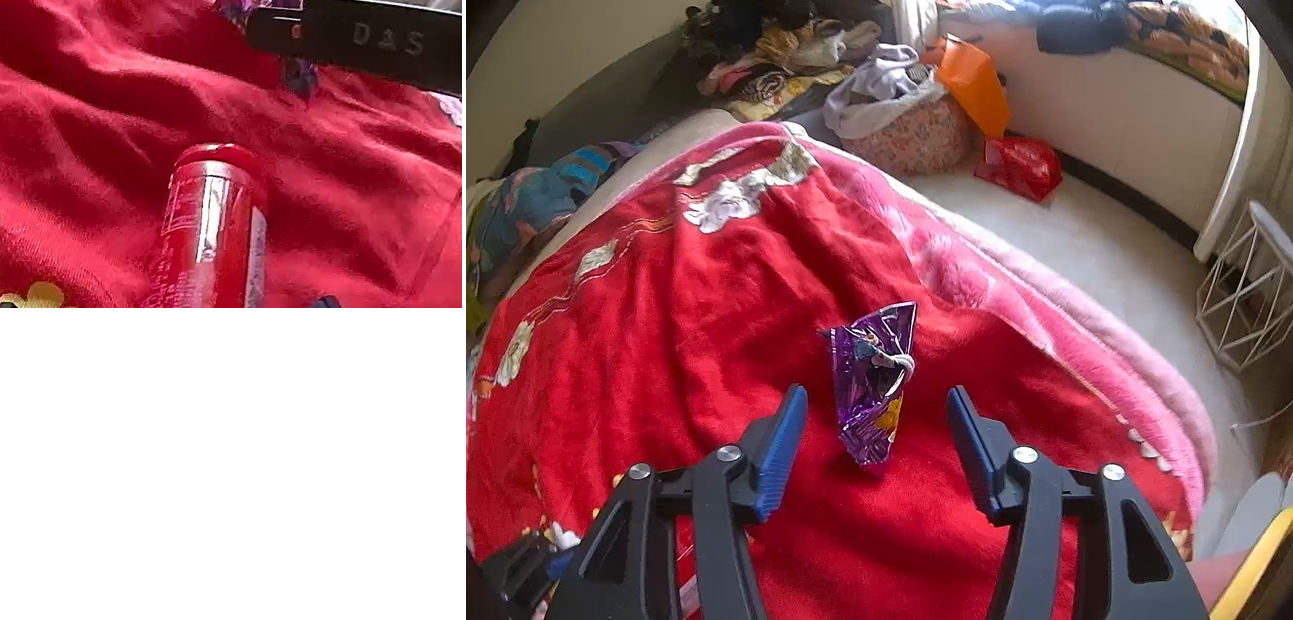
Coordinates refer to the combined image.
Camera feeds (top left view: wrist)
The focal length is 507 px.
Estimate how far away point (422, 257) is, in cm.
19.7
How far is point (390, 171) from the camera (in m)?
0.22
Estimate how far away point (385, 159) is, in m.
0.22
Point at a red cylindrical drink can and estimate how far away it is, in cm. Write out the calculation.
Location: (202, 292)
Edges: (148, 287), (260, 304)
Span in pixels = √((260 − 148)² + (304 − 287)²) = 113 px
True span ≈ 3.0 cm
Depth = focal length × true span / span in pixels = 507 × 3.0 / 113 = 13.5 cm
